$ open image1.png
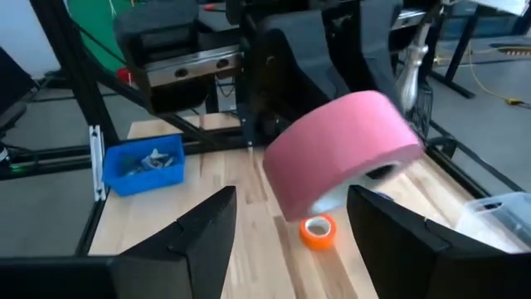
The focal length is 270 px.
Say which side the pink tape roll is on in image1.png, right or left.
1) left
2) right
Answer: 2
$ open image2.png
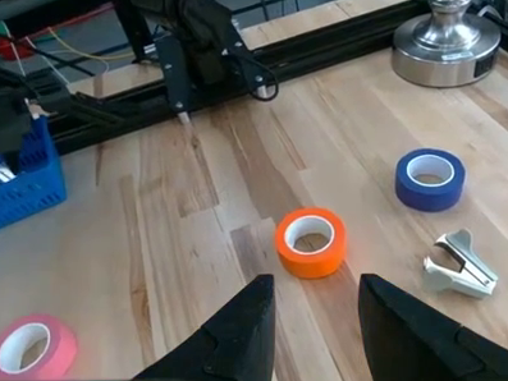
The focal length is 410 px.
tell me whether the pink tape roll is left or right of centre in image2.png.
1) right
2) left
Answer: 2
